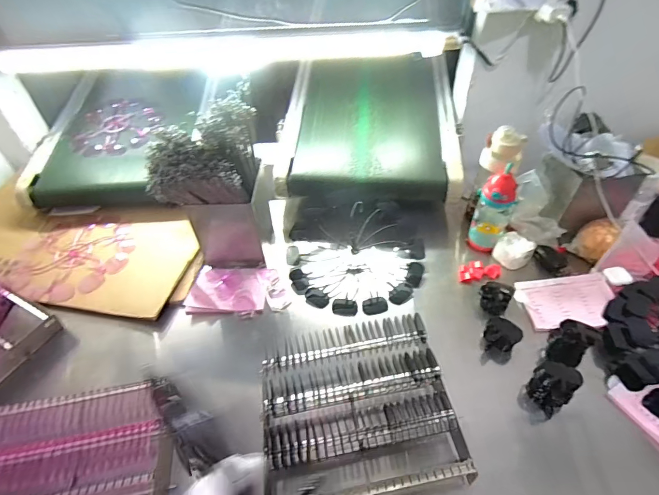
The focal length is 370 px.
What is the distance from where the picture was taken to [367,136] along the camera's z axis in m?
1.032

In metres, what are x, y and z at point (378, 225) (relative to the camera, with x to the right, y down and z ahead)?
(0.120, -0.053, 0.915)

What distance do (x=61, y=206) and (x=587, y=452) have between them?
1842 mm

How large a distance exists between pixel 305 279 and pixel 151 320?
1.138 ft

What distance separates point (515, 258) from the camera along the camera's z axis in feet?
2.811

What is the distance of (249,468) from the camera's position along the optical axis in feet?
0.806

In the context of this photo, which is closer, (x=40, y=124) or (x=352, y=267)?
(x=352, y=267)

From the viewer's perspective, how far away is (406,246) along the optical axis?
911 mm

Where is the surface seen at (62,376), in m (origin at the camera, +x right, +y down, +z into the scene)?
(-0.563, 0.272, 0.777)

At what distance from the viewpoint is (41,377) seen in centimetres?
76.0

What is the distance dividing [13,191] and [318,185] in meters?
0.841

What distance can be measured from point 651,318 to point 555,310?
0.566 ft

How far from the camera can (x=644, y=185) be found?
82.9 centimetres

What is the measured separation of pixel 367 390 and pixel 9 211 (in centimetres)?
102.5

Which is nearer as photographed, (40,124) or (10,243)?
(10,243)

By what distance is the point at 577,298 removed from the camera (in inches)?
30.83

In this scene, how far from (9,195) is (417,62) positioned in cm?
126.0

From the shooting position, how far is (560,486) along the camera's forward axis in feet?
3.964

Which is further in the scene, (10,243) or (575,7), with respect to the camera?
(10,243)

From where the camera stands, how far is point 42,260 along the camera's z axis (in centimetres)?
93.6

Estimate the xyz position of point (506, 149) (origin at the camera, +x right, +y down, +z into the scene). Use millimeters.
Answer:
(402, -223, 839)

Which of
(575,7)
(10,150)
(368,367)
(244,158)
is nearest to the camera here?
(368,367)

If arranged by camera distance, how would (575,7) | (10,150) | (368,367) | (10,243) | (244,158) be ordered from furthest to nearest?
(10,150) > (10,243) > (575,7) > (244,158) > (368,367)
